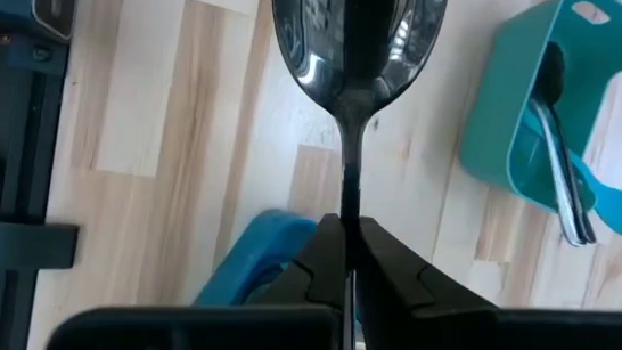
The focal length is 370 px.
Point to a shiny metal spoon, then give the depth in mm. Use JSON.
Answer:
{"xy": [357, 19], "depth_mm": 91}

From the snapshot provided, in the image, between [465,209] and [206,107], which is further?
[465,209]

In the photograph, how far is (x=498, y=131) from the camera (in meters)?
0.253

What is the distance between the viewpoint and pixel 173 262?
0.238 metres

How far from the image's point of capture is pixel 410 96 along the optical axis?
0.914 ft

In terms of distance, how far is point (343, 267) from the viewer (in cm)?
7.2

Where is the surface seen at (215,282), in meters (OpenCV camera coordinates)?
(-0.061, 0.069, 0.239)

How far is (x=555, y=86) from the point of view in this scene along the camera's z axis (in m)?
0.308

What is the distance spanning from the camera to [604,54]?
0.292m

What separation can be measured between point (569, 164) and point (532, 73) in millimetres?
90

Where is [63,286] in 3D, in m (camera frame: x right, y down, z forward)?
(-0.146, 0.066, 0.219)

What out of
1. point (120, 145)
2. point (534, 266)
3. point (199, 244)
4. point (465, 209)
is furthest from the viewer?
point (534, 266)

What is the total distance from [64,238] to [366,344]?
200 millimetres

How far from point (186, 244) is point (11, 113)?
11.9cm

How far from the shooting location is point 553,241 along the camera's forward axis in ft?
1.152

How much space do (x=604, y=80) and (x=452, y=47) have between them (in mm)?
128

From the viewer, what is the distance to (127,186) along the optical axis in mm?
223

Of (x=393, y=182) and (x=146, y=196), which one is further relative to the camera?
(x=393, y=182)
